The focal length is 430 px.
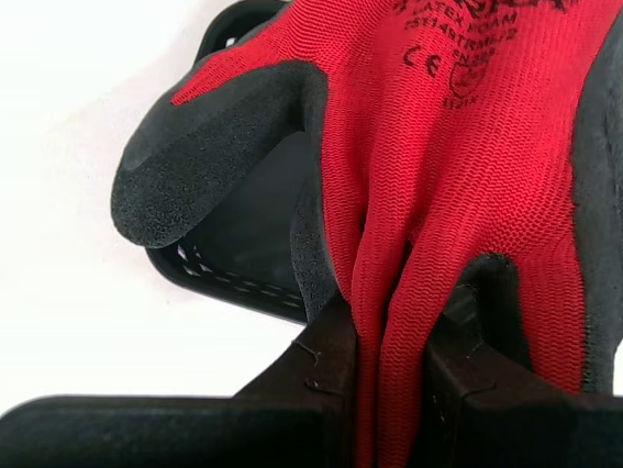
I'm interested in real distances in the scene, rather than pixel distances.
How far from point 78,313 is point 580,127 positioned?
26.2 cm

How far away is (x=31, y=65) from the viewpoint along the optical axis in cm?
25.7

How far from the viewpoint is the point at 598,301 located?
7.5 cm

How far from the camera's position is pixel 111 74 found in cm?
25.5

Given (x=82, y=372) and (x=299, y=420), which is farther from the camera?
(x=82, y=372)

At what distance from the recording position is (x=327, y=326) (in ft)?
0.265

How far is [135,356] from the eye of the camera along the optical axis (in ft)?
0.819

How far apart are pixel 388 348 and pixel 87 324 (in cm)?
22.8

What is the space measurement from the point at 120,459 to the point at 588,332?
3.03 inches

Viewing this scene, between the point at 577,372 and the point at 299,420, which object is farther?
the point at 577,372

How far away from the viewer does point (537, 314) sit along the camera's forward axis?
0.256 ft

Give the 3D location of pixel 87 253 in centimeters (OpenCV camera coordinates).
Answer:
(-12.8, 1.1, 25.1)

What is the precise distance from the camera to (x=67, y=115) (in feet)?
0.833

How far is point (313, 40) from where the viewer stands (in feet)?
0.300

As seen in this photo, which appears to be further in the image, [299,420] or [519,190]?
[519,190]

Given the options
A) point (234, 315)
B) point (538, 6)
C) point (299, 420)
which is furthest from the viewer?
point (234, 315)

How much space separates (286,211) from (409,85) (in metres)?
0.121

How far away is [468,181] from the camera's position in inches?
2.87

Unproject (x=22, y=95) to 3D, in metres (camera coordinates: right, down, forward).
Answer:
(-0.168, -0.081, 0.256)

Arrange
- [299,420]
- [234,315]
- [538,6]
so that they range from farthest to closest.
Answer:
1. [234,315]
2. [538,6]
3. [299,420]

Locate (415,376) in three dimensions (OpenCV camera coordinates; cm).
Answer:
(1.8, 2.5, 7.4)

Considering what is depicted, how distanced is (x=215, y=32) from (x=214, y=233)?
0.304ft
